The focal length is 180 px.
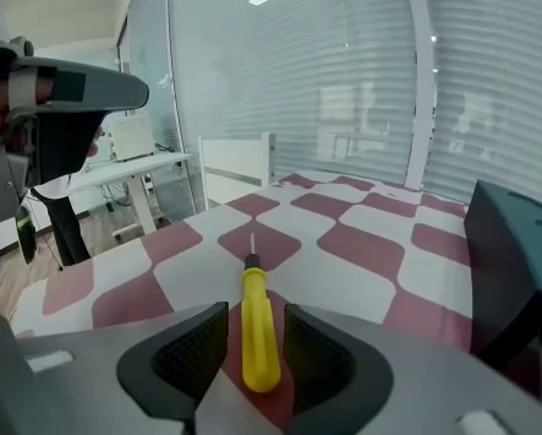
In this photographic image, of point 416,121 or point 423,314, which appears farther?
point 416,121

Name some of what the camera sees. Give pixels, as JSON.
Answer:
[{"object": "screwdriver handle", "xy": [258, 317]}]

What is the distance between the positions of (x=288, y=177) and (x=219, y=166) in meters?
0.27

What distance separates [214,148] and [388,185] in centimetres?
49.6

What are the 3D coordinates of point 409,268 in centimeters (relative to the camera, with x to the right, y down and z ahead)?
(12.6, 4.7, 14.4)

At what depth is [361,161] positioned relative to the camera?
0.39m

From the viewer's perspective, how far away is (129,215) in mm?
1625

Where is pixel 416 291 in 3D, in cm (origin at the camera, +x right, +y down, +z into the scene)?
(11.7, 5.9, 12.2)

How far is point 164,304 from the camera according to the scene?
120 millimetres

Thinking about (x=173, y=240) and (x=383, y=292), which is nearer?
(x=383, y=292)

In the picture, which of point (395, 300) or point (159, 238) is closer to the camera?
point (395, 300)

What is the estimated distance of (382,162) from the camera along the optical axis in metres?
0.36

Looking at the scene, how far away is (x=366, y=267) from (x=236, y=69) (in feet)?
2.16

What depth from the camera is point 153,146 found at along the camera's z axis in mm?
957

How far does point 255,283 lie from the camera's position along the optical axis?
129mm

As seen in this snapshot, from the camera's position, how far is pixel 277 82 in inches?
17.36

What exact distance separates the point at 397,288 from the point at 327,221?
0.382ft

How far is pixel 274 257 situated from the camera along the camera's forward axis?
170 mm
